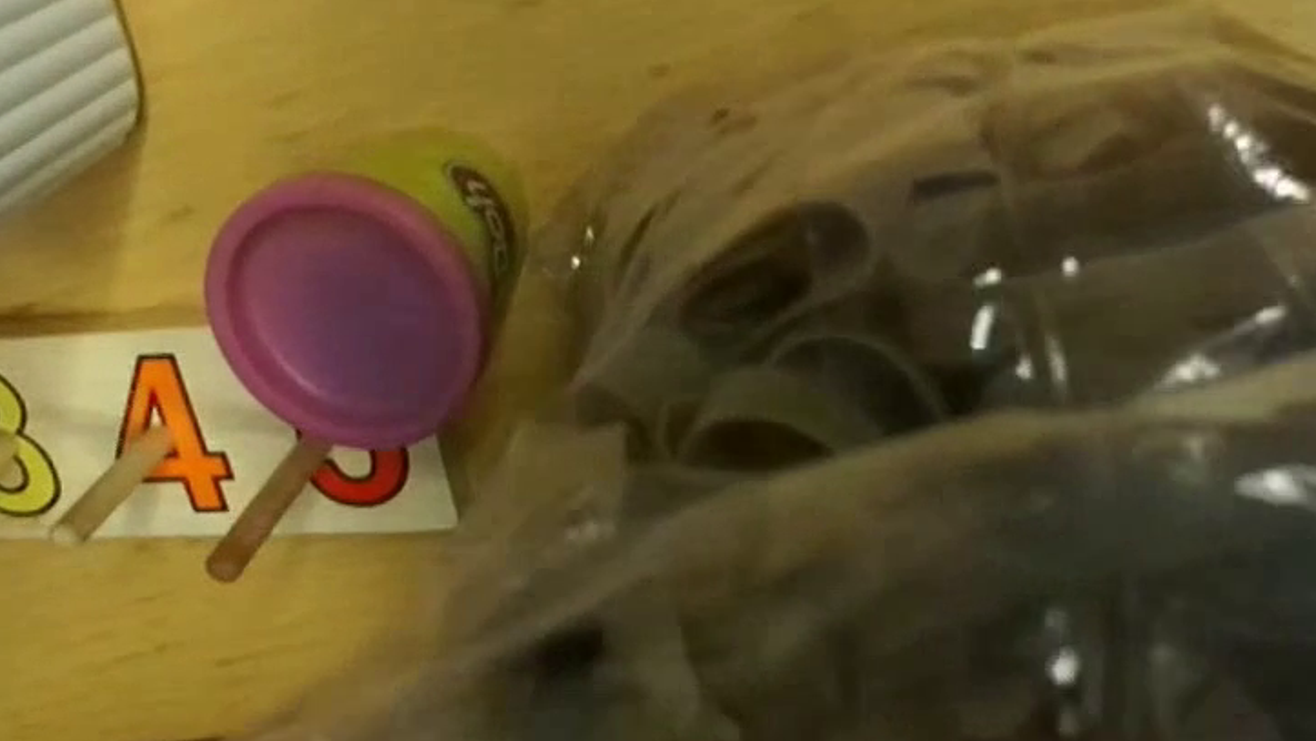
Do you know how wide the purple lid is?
51 mm
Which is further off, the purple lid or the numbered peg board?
the numbered peg board
